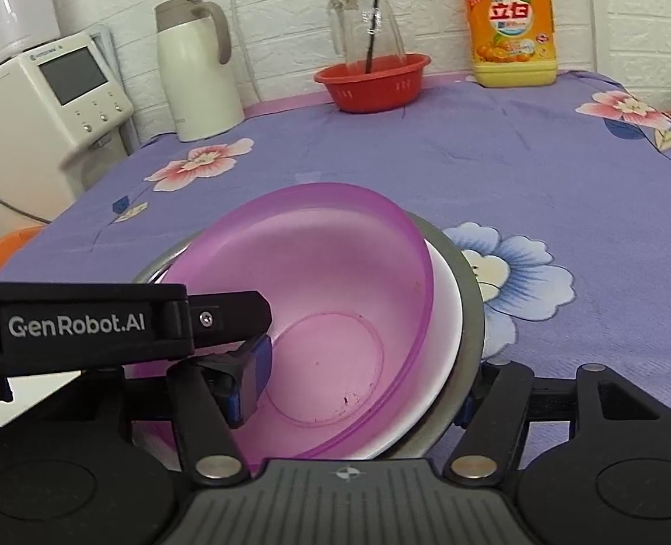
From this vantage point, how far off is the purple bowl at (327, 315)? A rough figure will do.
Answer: About 152 millimetres.
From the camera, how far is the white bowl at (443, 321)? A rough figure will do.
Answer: About 108 millimetres.
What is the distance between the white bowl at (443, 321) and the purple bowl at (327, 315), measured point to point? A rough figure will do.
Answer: About 53 millimetres.
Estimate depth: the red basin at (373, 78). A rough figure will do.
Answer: About 556 millimetres.
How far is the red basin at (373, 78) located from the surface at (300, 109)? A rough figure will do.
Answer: About 200 millimetres.
